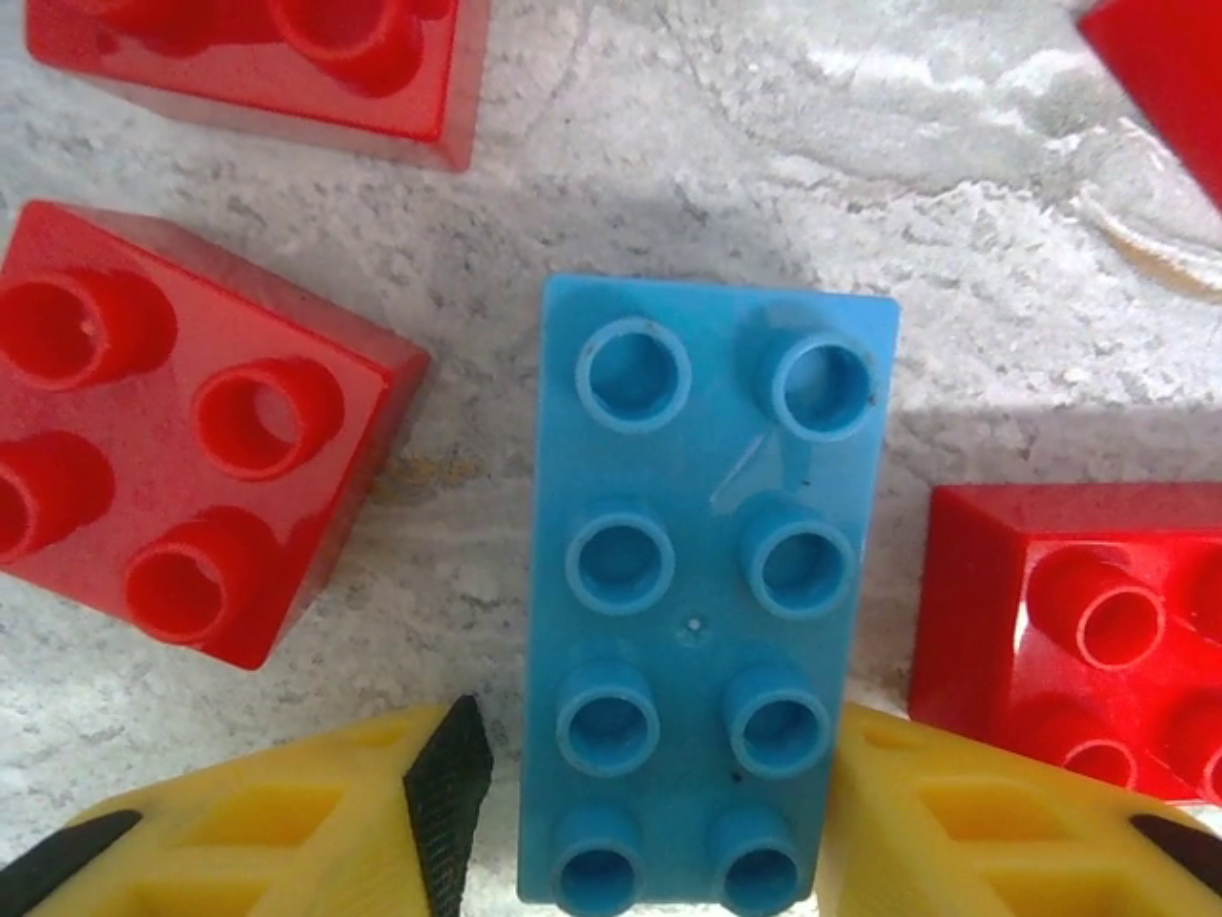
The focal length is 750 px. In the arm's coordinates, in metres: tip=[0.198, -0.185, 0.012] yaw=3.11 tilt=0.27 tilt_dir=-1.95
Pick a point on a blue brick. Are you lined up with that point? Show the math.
Blue brick: at (715, 415)
Going straight down, the gripper lands at: (630, 741)
Offset right in the image ≈ 0.006 m
Offset up in the image ≈ 0.043 m
Image right, in the arm's axes = (cos(yaw), sin(yaw)) = (cos(3.11), sin(3.11)) = (-1.000, 0.032)
Image up, in the arm's axes = (-sin(yaw), cos(yaw)) = (-0.032, -1.000)
Move = offset right * image right + offset up * image up = 0.006 * (-1.000, 0.032) + 0.043 * (-0.032, -1.000) = (-0.007, -0.043) m
Target = tip + move = (0.198, -0.185) + (-0.007, -0.043) = (0.191, -0.228) m
Length of the move = sqrt((-0.007)^2 + (-0.043)^2) = 0.044 m
Lined up (within 0.02 m)? 0.044 >= 0.02, so no
